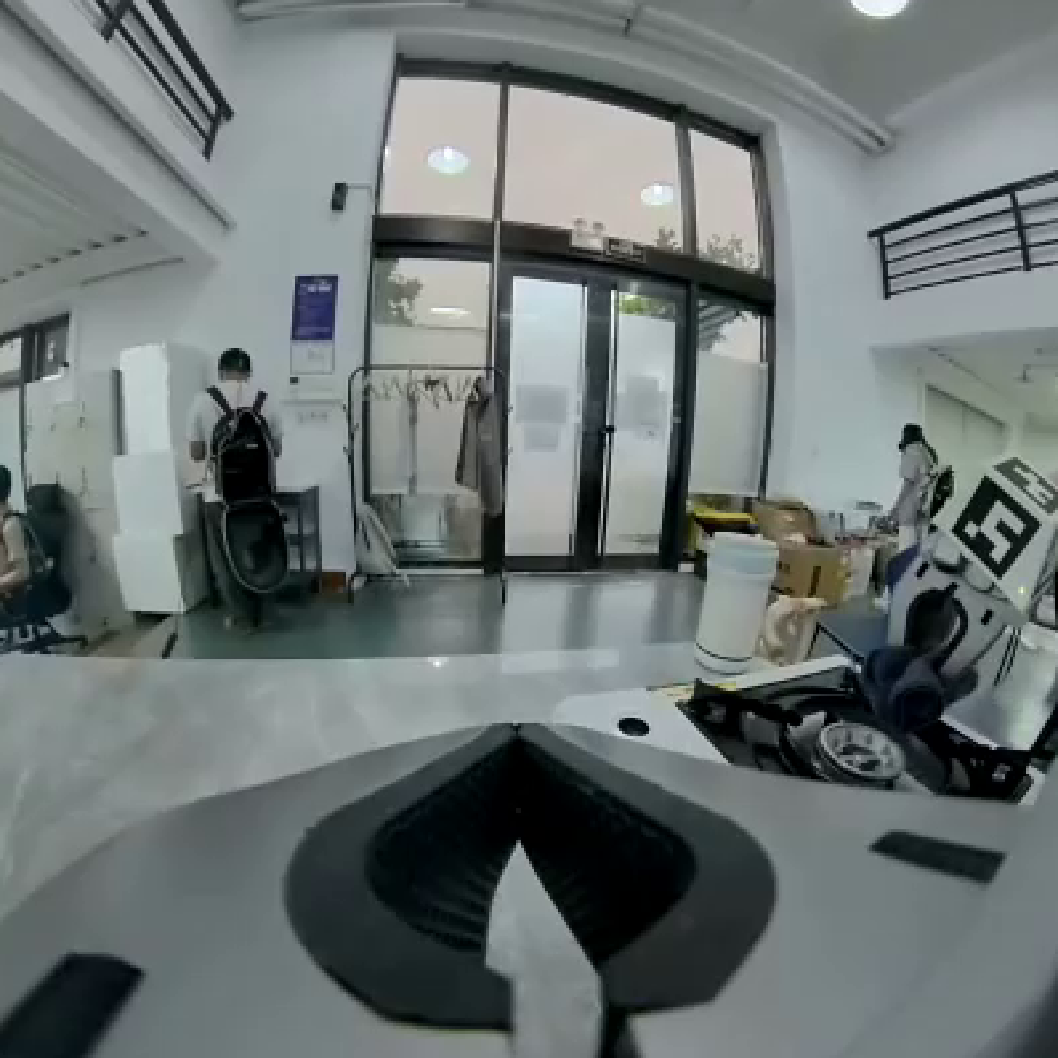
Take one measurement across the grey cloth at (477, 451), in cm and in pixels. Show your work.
Actual size ~ 76.6 cm
Endpoints: (473, 387), (481, 506)
Apparent size = sqrt((481 - 473)**2 + (506 - 387)**2) = 119 px
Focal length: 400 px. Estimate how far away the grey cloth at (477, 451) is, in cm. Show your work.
Distance = focal length * actual size / apparent size = 400 * 76.6 / 119 = 257.5 cm
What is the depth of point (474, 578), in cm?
298.7
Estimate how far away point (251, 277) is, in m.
2.128
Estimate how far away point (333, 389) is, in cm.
238.6
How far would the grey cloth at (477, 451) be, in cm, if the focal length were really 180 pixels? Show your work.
Distance = focal length * actual size / apparent size = 180 * 76.6 / 119 = 115.9 cm
